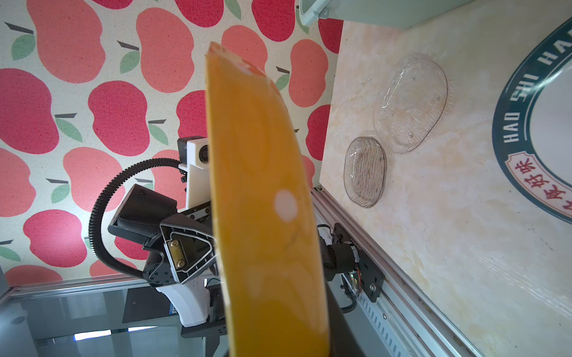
Comparing point [426, 297] and point [526, 95], the more distant object is point [426, 297].
Of the pair point [403, 7] and the plate seen at [517, 121], the one farther out is point [403, 7].
As the crow flies, the plate seen at [517, 121] to point [403, 7] is 0.199 m.
Point [89, 188] is at a depth of 0.609 m.
The camera sees point [128, 26] at a depth of 0.510 m.
Checking point [80, 238] against point [104, 120], the farther from the camera turns out to be point [80, 238].
The distance separating point [104, 120] and point [128, 26] is roughly 0.232 m.
From point [426, 297] to point [80, 238] it is 0.899 m.
